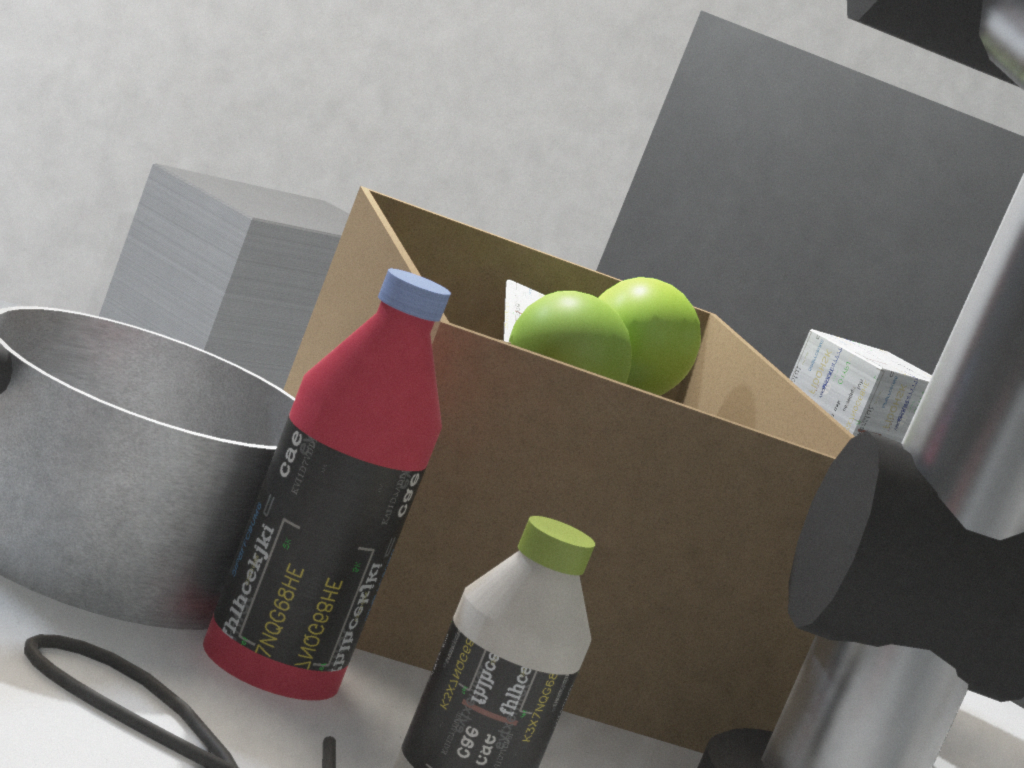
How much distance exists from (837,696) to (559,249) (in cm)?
396.9

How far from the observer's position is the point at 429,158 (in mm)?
4664

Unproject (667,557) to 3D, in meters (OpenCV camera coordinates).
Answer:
(0.079, 0.088, 1.056)

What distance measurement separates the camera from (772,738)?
3.267 feet

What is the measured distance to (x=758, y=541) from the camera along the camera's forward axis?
1062mm

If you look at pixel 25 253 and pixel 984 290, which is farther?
pixel 25 253

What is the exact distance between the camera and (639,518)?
1047 millimetres

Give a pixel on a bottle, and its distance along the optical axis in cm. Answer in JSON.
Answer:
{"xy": [334, 501], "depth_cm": 92.4}

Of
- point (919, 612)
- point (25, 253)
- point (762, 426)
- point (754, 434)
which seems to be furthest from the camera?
point (25, 253)

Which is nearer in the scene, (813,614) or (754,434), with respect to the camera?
(813,614)

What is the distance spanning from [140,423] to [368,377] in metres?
0.105

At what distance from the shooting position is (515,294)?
1356 mm

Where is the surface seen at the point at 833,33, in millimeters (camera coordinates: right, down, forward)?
(775, -845, 5038)

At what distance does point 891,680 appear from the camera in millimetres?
949

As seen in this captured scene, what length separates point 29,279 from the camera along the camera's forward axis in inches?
170.98

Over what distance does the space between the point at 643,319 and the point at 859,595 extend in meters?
0.391

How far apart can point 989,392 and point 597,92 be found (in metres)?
3.934

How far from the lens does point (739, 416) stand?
1310 mm
